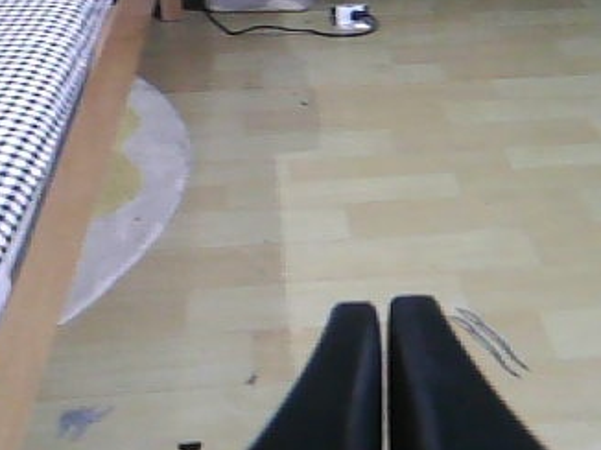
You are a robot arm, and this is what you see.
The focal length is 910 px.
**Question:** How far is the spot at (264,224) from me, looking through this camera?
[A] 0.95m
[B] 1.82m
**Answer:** B

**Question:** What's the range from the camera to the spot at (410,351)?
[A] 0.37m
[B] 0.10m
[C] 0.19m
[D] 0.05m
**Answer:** B

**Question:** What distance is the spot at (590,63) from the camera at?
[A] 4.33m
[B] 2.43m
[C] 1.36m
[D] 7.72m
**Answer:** B

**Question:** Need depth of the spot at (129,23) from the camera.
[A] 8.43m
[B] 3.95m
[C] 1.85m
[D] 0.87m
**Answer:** C

